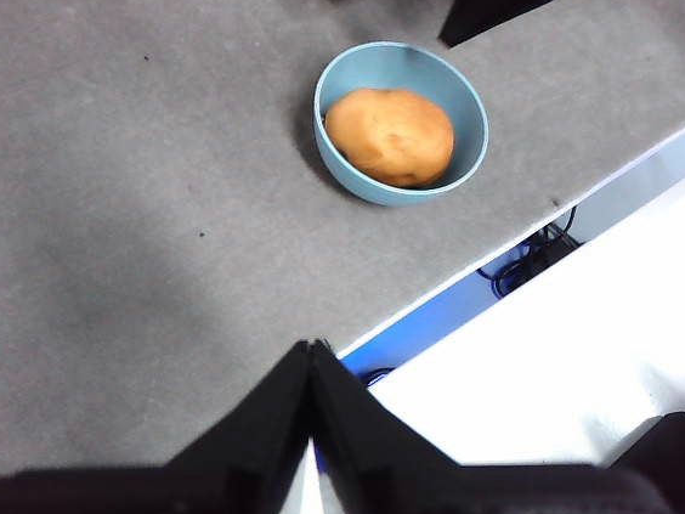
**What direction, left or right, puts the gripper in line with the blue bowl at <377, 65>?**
Right

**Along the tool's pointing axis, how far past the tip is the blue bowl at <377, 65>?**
310 millimeters

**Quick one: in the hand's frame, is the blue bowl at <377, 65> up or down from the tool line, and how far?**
55 millimeters up

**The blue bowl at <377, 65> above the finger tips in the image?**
Yes

